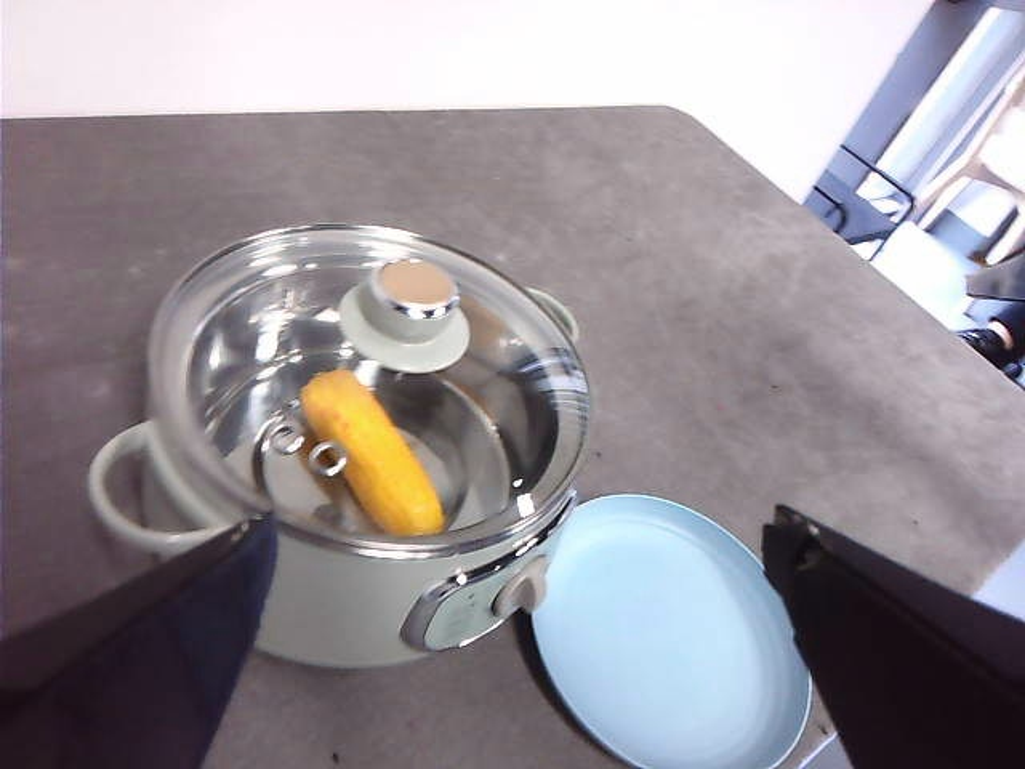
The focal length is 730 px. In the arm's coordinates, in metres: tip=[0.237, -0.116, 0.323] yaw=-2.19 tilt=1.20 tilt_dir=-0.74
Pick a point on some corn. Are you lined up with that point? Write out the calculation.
Corn: at (372, 454)
Spot straight below the gripper: below the image
Gap right in the image: about -0.027 m
Gap up in the image: about 0.205 m
Image right, in the arm's axes = (cos(yaw), sin(yaw)) = (cos(-2.19), sin(-2.19)) = (-0.580, -0.814)
Image up, in the arm's axes = (-sin(yaw), cos(yaw)) = (0.814, -0.580)
Move = gap right * image right + gap up * image up = -0.027 * (-0.580, -0.814) + 0.205 * (0.814, -0.580) = (0.183, -0.097) m
Target = tip + move = (0.237, -0.116) + (0.183, -0.097) = (0.420, -0.213) m
Length of the move = sqrt(0.183^2 + (-0.097)^2) = 0.207 m
Lined up (within 0.02 m)? 0.207 >= 0.02, so no
